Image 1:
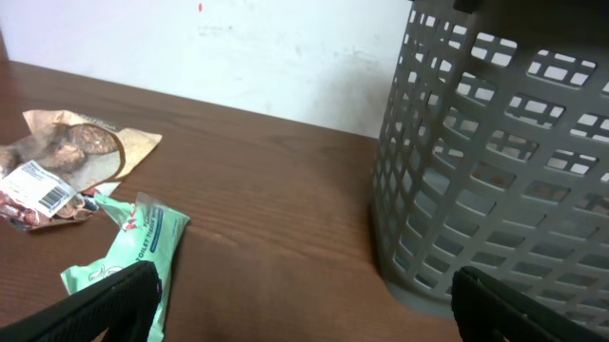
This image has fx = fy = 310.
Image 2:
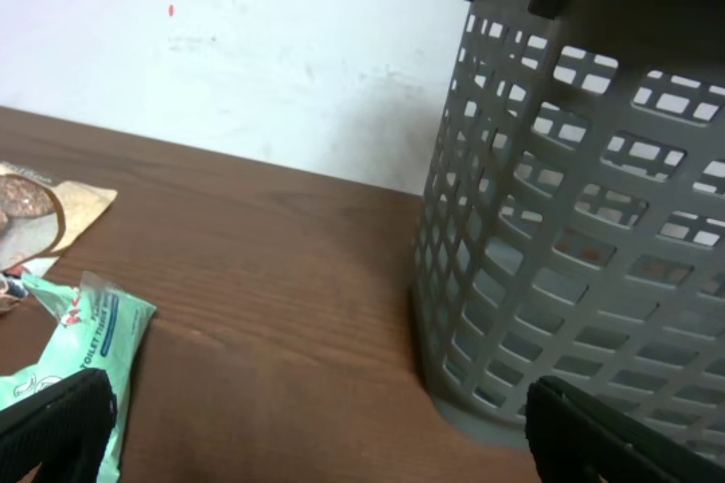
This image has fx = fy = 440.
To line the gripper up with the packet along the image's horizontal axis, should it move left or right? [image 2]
left

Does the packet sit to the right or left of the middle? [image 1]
left

